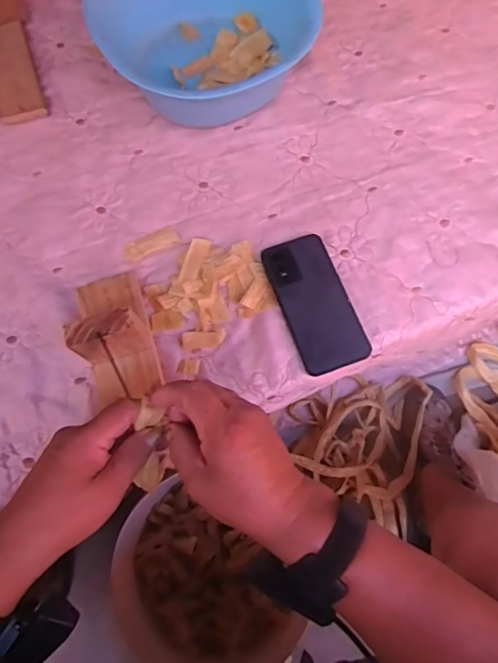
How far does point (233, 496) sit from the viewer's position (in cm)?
33.6

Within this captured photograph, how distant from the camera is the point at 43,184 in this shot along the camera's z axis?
2.087 feet

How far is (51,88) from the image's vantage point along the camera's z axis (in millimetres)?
678

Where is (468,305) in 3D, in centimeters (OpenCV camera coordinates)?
(25.9, -3.0, 56.5)

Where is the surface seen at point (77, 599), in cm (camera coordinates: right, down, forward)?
(-29.0, 45.3, 82.7)

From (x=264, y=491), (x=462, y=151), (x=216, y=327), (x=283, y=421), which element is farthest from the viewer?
(x=283, y=421)

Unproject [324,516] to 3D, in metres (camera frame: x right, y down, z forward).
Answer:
(0.056, 0.137, 0.359)

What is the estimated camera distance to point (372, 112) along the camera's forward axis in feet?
2.141

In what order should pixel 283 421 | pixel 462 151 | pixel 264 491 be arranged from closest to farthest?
pixel 264 491, pixel 462 151, pixel 283 421

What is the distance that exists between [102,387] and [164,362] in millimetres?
72

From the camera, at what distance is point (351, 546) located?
13.24 inches

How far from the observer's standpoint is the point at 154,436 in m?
0.400

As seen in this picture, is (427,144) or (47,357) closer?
(47,357)

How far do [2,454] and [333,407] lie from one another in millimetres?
550

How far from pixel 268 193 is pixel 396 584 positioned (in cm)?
46.1

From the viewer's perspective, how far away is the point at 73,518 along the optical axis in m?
0.348

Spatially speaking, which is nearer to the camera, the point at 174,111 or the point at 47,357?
the point at 47,357

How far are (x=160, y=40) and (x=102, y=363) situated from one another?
0.476 metres

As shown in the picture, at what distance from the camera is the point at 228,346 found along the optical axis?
0.556 m

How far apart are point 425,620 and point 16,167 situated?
0.678m

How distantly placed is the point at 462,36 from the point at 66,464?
2.517 feet

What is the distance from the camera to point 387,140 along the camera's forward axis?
2.102ft
